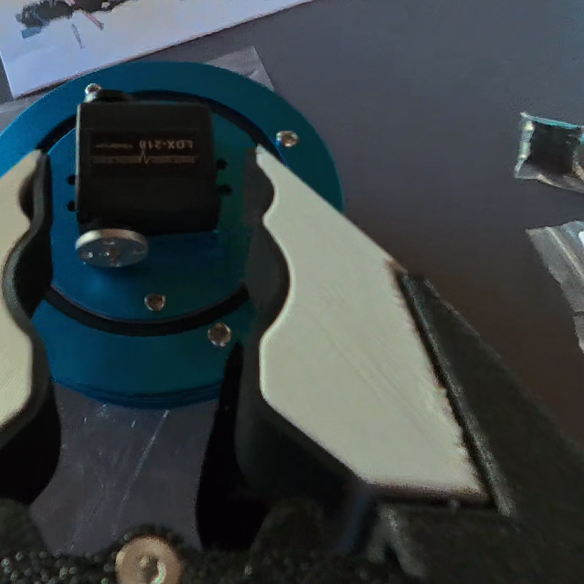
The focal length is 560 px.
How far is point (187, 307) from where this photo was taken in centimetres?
15.9

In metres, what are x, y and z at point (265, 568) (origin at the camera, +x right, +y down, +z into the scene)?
(-0.003, 0.025, 0.057)

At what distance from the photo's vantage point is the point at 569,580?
6.7 cm

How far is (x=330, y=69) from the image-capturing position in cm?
29.7

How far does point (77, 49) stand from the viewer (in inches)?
11.16

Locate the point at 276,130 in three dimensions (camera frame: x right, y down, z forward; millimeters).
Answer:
(-6, -54, 186)

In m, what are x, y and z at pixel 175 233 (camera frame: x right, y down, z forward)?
(-0.034, -0.017, 0.154)

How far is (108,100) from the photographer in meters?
0.161

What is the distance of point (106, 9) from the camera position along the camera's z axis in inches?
11.70

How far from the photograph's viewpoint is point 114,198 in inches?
5.64

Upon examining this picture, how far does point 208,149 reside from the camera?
0.505ft

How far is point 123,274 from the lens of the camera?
15.8cm
